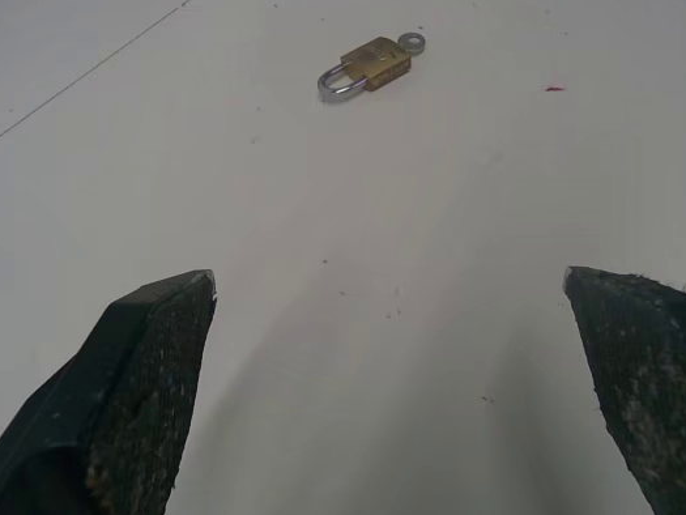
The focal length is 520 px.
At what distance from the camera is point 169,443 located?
0.258ft

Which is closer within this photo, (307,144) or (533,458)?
(533,458)

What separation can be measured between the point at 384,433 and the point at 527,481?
37 mm

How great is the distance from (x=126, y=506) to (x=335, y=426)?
8.1 centimetres

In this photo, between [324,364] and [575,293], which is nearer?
[575,293]

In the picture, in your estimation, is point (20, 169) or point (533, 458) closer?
point (533, 458)

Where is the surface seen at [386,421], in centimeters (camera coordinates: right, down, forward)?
(1.2, 4.4, 13.9)

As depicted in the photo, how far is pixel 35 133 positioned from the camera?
24.9cm

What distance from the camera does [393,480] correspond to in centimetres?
12.9

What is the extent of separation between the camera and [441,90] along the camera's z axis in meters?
0.215

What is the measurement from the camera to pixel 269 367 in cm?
15.4

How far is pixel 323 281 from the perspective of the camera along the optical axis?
16.9cm

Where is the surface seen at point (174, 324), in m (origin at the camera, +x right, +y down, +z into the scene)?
(-0.026, 0.011, 0.081)

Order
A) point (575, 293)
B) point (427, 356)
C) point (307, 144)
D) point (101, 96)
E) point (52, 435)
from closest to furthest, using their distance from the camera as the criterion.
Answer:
point (52, 435) < point (575, 293) < point (427, 356) < point (307, 144) < point (101, 96)

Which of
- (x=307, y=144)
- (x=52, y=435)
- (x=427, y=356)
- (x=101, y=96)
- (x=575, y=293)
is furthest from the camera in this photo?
(x=101, y=96)

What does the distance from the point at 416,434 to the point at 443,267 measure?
0.053 metres

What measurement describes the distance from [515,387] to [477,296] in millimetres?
31

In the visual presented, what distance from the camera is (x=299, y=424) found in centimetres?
14.2

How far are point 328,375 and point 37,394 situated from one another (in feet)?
0.311

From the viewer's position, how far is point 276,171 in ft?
0.667

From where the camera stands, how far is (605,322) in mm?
87

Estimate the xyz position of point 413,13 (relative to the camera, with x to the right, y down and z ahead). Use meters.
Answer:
(0.035, -0.122, 0.252)

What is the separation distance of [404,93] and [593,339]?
153 millimetres
